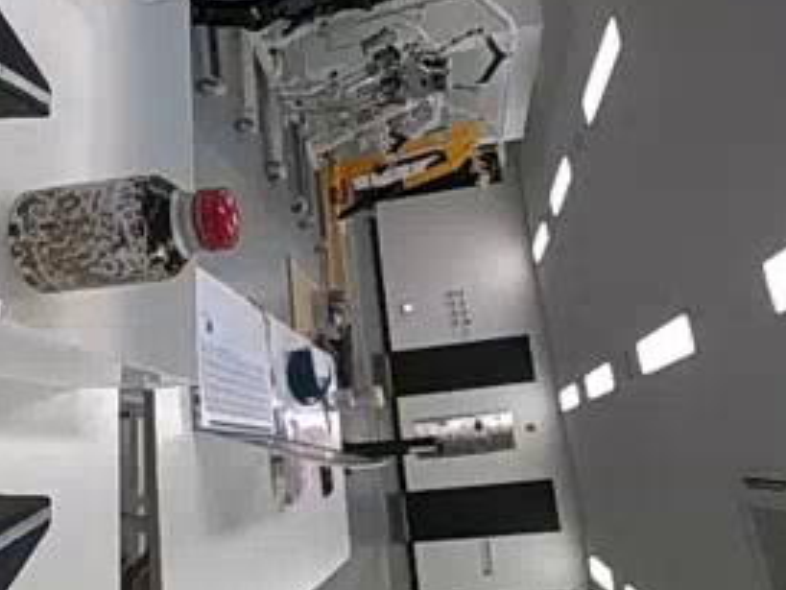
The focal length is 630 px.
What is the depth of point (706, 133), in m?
3.473
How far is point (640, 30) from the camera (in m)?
4.157
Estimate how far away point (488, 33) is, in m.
3.798
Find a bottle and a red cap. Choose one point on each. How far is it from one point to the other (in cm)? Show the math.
Bottle: at (119, 231), depth ≈ 35.1 cm
Red cap: at (217, 211), depth ≈ 36.0 cm
Offset in the image plane ≈ 5.5 cm
Depth offset = 36.0 - 35.1 = 0.9 cm
Straight-line distance = sqrt(offset in the image plane^2 + depth offset^2) = sqrt(5.5^2 + 0.9^2) = 5.6 cm
